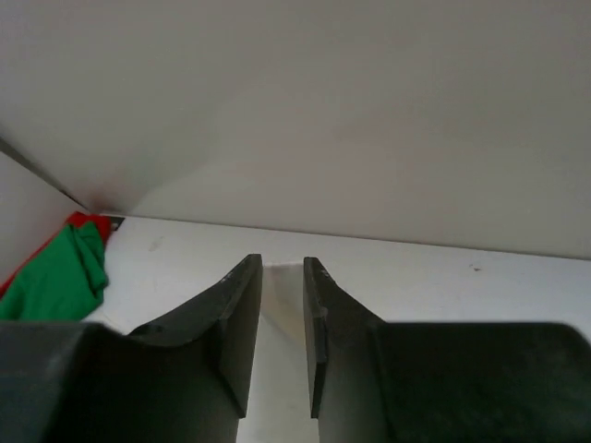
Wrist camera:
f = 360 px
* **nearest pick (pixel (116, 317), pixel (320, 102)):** Pixel (320, 102)
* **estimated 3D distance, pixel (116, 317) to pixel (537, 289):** 583 mm
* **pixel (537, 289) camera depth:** 313 mm
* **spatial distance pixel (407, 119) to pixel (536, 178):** 104 mm
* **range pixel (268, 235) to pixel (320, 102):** 265 mm
